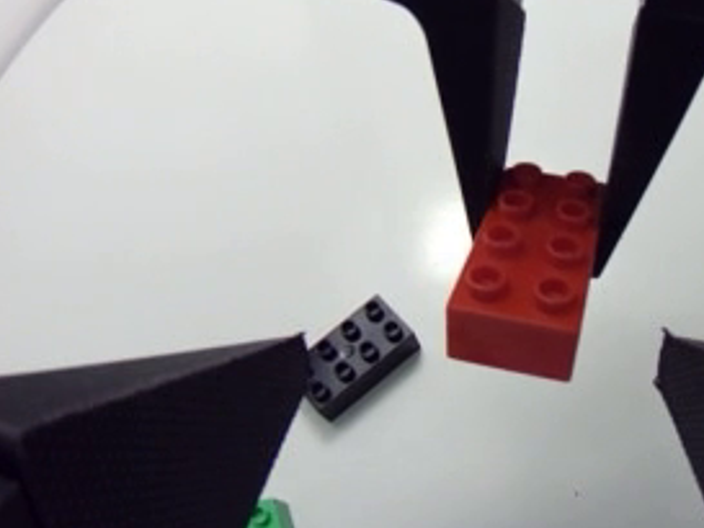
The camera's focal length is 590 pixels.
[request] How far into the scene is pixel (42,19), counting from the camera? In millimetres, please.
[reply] 693 millimetres.
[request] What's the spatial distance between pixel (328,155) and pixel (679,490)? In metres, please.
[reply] 0.296 metres.
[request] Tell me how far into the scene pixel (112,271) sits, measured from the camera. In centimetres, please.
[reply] 39.5 centimetres.
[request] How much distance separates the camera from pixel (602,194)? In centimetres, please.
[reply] 15.4 centimetres.
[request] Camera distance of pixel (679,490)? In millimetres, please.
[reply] 229 millimetres.
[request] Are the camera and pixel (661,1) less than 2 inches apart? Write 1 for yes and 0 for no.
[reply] 0
